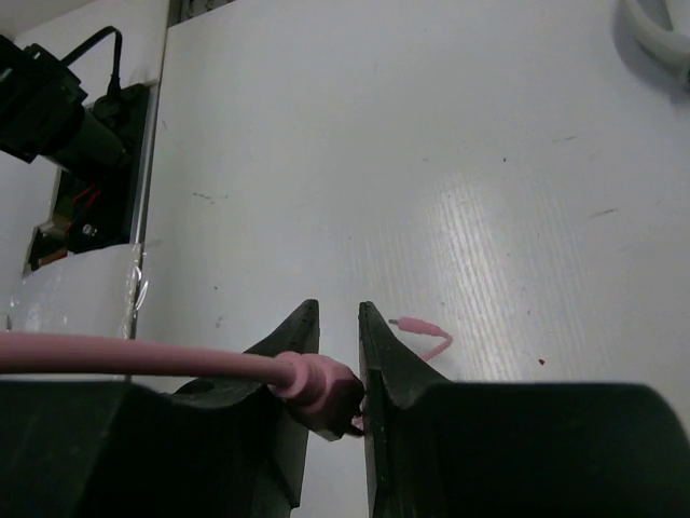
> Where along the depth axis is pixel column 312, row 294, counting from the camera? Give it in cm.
Roughly 32.8 centimeters from the viewpoint.
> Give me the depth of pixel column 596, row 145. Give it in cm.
Estimated at 30.1 centimeters.
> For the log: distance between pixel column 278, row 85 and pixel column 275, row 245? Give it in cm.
My estimate is 17.5 centimeters.
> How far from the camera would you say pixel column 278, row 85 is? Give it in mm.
Roughly 422 millimeters.
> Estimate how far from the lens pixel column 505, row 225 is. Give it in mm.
I'd say 301 millimeters.
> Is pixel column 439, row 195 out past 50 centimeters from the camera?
No.
